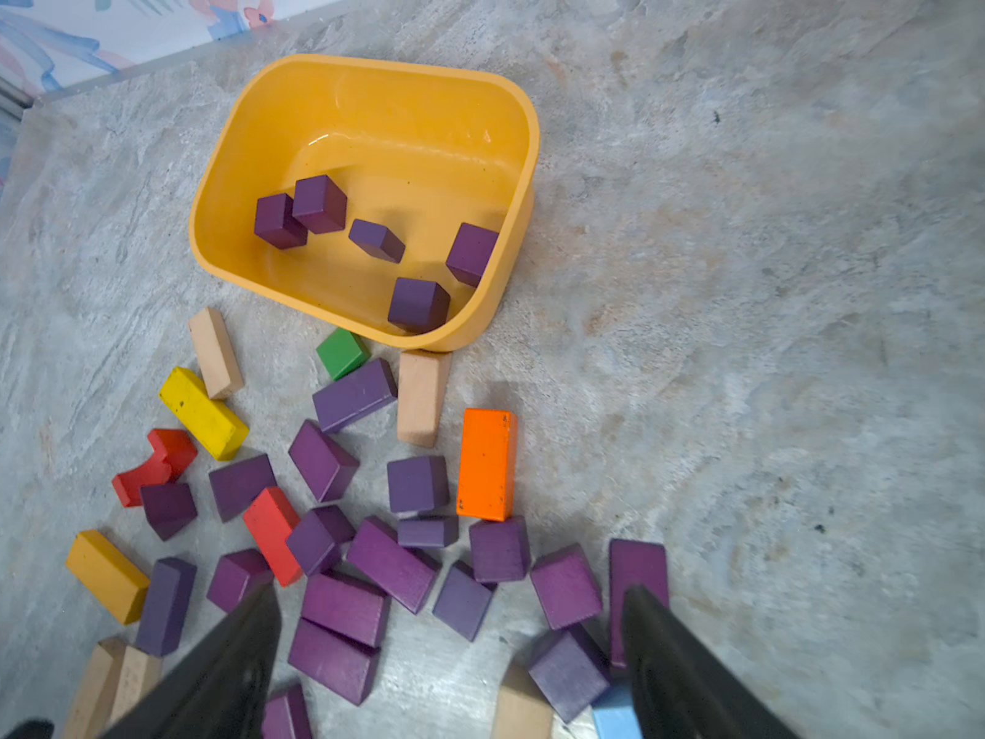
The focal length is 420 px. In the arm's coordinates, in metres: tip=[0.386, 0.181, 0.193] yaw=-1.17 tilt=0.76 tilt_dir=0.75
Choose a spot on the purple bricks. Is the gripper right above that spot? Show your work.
Purple bricks: at (319, 202)
Going straight down, the gripper lands at: (548, 525)
Error right in the picture ≈ -0.154 m
Error up in the picture ≈ 0.212 m
Picture right, in the arm's axes = (cos(yaw), sin(yaw)) = (cos(-1.17), sin(-1.17)) = (0.390, -0.921)
Picture up, in the arm's axes = (-sin(yaw), cos(yaw)) = (0.921, 0.390)
Move = error right * picture right + error up * picture up = -0.154 * (0.390, -0.921) + 0.212 * (0.921, 0.390) = (0.135, 0.225) m
Target = tip + move = (0.386, 0.181) + (0.135, 0.225) = (0.521, 0.406) m
Length of the move = sqrt(0.135^2 + 0.225^2) = 0.262 m
Lined up (within 0.02 m)? 0.262 >= 0.02, so no
